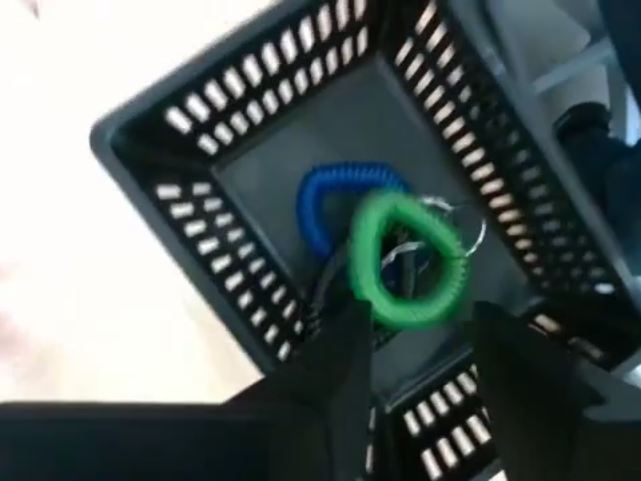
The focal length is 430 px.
In camera terms, does the TCP go up or down to point at the black basket at column 409, row 134? Answer in a sentence.
=> To point right at the black basket at column 409, row 134, the image-frame shift for the gripper is up.
Is the gripper going to be short of the black basket at column 409, row 134 even after moving 250 mm in the direction it points? Yes or no?
=> no
